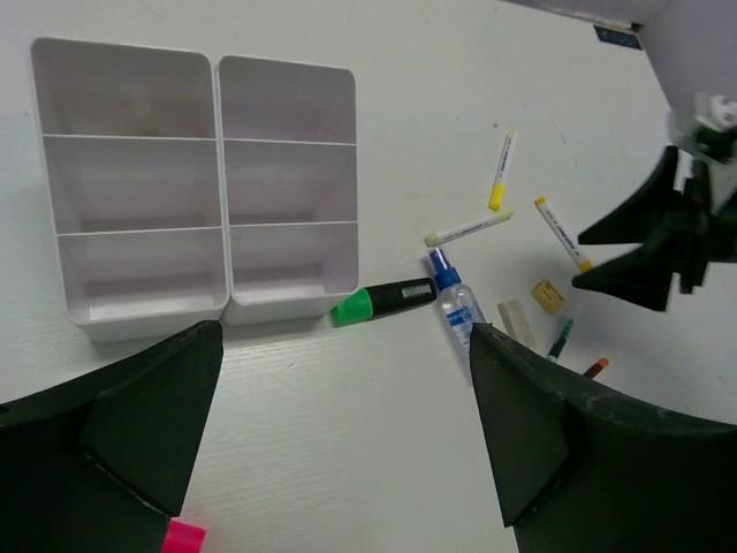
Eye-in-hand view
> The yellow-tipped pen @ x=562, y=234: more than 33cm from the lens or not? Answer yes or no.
Yes
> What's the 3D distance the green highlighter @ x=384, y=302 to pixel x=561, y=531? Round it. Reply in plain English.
From the green highlighter @ x=384, y=302 to pixel x=561, y=531 it is 32cm.
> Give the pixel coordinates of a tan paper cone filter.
I don't see a tan paper cone filter.
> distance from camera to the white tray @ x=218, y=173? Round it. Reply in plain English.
The depth of the white tray @ x=218, y=173 is 29cm.
